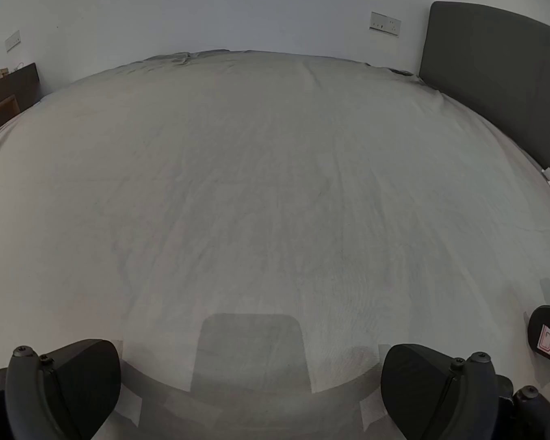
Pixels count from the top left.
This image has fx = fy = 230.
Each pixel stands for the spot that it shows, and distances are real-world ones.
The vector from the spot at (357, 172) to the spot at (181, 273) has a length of sixteen centimetres.
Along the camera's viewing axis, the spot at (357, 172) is nineteen centimetres out.
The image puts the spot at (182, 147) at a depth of twenty centimetres.
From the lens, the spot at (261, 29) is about eighty-six centimetres away.
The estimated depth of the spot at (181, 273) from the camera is eleven centimetres.
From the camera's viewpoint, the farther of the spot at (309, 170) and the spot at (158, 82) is the spot at (158, 82).
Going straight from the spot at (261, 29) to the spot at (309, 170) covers one hundred ten centimetres.
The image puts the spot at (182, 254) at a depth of twelve centimetres.
